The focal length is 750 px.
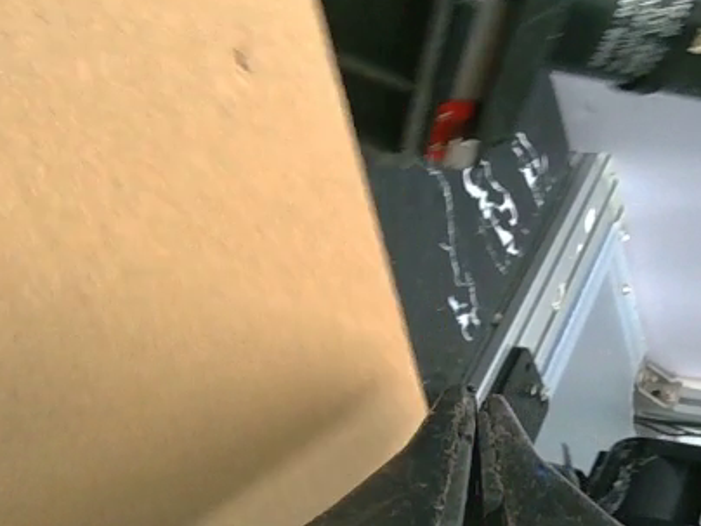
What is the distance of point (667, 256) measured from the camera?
2.034 ft

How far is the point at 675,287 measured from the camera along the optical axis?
640 mm

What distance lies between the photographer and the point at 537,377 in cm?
50.4

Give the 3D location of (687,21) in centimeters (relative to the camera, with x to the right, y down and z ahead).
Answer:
(8.2, -5.9, 17.5)

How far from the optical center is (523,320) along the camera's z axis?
1.612 feet

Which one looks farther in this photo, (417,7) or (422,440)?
(417,7)

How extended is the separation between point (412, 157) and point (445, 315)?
0.220 metres

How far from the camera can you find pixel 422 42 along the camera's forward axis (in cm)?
18.7

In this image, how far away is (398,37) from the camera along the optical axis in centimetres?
18.8

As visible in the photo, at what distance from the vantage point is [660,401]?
0.713 metres

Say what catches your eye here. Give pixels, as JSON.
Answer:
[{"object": "box", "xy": [25, 203]}]

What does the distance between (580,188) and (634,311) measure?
0.617ft

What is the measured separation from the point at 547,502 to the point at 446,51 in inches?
4.94

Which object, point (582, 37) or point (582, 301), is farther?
point (582, 301)

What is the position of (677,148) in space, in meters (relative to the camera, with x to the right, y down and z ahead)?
(0.244, -0.087, 0.533)

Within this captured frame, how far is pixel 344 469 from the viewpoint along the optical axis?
14.5 cm
